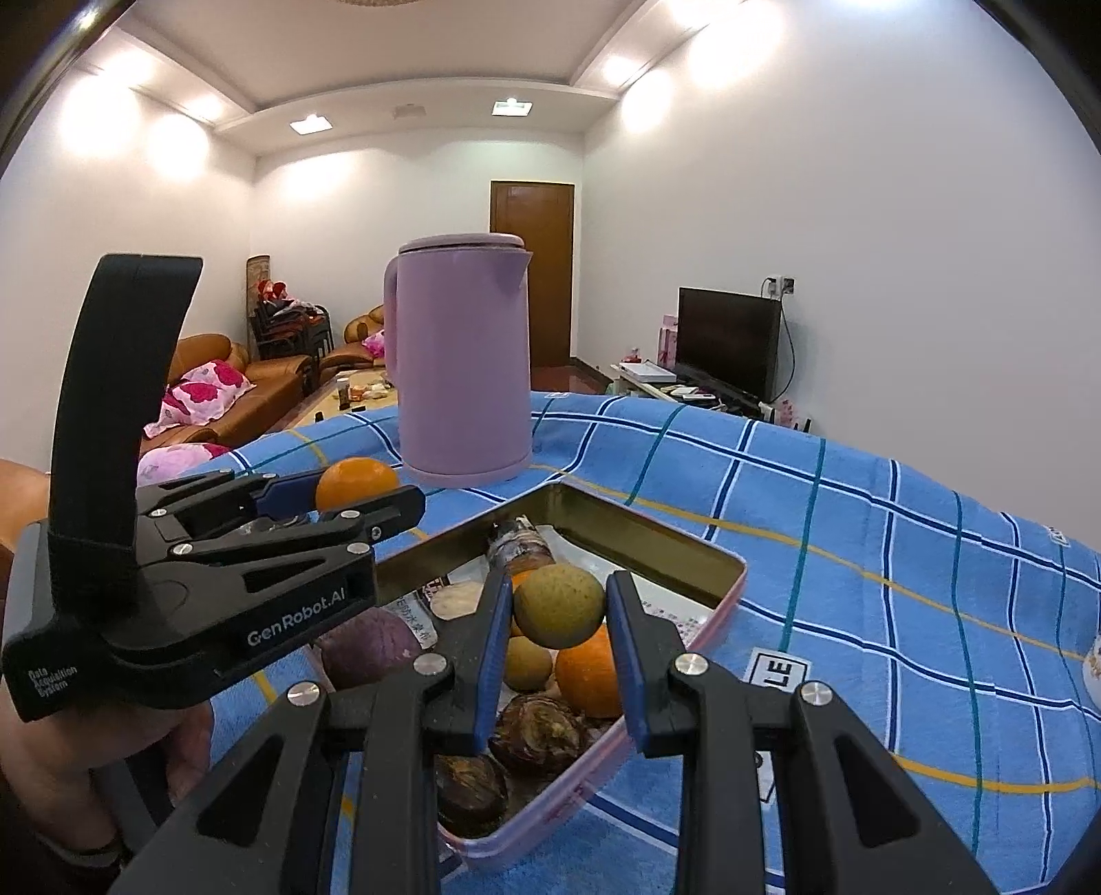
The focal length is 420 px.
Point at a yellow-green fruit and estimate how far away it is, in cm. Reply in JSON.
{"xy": [559, 601], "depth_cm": 11.1}
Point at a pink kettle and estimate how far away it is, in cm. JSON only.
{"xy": [453, 293], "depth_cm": 32.2}
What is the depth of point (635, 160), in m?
2.568
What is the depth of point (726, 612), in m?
0.189
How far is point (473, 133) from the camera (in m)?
3.270
